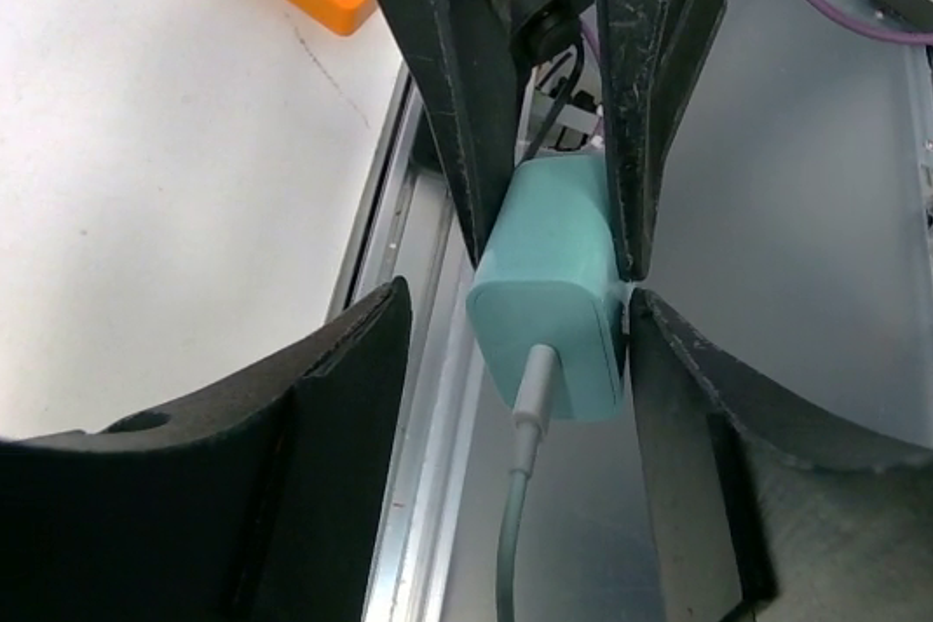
left/right shift for the teal charger:
6 millimeters right
the teal charger distance from lens:
127 millimeters
